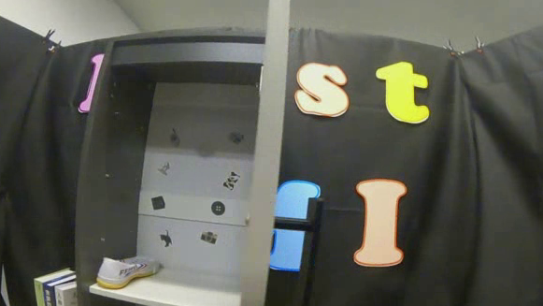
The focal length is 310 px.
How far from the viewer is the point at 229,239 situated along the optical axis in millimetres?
782

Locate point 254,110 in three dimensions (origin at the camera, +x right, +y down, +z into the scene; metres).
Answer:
(-0.046, -0.138, 0.861)

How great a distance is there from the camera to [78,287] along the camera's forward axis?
476mm

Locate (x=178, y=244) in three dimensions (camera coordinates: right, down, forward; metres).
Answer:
(-0.254, 0.282, 0.774)

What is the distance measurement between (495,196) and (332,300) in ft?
2.185

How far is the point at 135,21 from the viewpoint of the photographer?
7.087 feet

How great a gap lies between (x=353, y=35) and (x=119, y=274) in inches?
45.96

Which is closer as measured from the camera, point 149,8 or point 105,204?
point 105,204

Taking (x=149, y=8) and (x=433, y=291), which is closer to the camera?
(x=433, y=291)

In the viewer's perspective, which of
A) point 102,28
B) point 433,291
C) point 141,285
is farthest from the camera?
point 102,28

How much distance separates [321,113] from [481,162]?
583mm

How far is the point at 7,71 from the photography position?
2.772 feet

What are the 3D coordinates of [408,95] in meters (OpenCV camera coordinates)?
(0.484, -0.249, 1.001)

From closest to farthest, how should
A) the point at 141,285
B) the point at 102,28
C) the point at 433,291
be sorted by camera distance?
the point at 141,285
the point at 433,291
the point at 102,28

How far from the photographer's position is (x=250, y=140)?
0.842 meters

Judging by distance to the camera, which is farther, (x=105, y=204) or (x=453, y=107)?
(x=453, y=107)

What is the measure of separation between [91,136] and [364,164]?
30.80 inches

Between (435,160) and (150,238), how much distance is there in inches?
37.17

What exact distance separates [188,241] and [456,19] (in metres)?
2.302

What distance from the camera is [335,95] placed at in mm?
1019

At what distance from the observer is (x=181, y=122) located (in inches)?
33.44

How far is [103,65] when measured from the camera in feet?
1.882

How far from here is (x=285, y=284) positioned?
859mm
